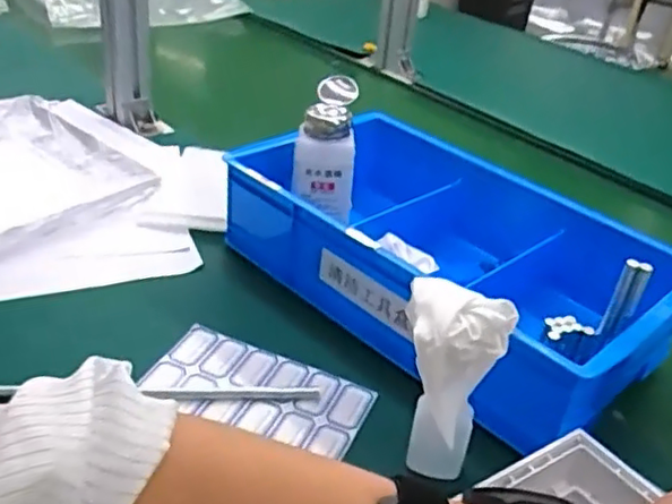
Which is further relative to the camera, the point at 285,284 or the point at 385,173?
the point at 385,173

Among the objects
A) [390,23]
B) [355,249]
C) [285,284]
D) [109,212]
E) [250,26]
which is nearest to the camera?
[355,249]

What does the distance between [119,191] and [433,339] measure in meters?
0.403

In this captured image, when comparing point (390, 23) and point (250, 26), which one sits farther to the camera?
point (250, 26)

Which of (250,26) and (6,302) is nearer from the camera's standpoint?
(6,302)

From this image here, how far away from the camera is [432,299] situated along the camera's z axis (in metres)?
0.385

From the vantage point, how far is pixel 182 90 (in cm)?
132.0

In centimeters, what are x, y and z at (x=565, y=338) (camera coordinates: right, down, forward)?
(15.0, 5.6, 47.0)

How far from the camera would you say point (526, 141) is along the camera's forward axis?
35.84 inches

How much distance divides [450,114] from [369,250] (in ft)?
1.683

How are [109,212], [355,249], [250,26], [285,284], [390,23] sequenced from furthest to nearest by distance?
1. [250,26]
2. [390,23]
3. [109,212]
4. [285,284]
5. [355,249]

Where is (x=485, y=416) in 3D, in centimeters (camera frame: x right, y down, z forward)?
(9.4, 10.3, 45.1)

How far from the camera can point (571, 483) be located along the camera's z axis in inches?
15.55

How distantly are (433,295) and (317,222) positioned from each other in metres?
0.169

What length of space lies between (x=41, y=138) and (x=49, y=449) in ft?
1.947

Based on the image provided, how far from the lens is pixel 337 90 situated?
60.1 centimetres

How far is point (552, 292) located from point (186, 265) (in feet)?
1.014

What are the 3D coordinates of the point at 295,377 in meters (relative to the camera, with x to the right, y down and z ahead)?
(-0.028, 0.088, 0.508)

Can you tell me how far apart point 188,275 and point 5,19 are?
0.731 meters

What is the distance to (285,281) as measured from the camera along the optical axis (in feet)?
1.899

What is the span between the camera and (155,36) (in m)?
1.214

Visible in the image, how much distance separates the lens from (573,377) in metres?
0.412

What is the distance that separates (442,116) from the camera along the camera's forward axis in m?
0.966
